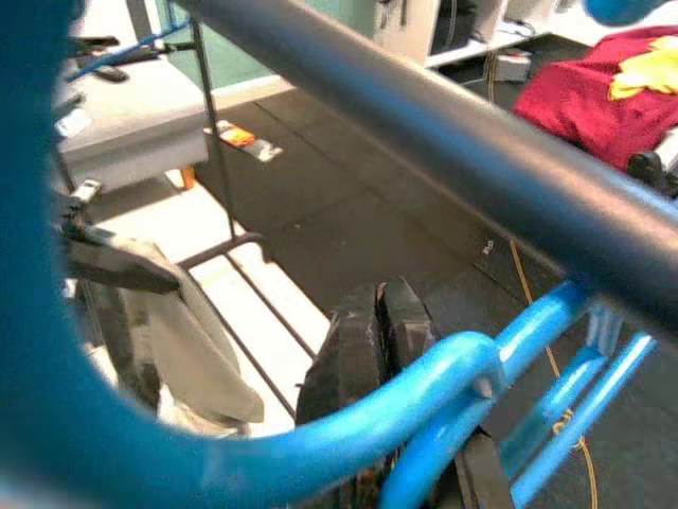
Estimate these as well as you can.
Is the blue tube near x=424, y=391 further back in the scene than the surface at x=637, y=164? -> nope
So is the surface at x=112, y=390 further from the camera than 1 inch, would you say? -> yep
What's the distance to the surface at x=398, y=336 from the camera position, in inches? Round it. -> 3 inches
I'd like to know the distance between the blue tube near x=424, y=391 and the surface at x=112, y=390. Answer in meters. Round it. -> 0.04 meters
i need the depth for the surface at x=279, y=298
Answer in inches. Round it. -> 44 inches
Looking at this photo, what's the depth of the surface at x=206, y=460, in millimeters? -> 61 millimeters
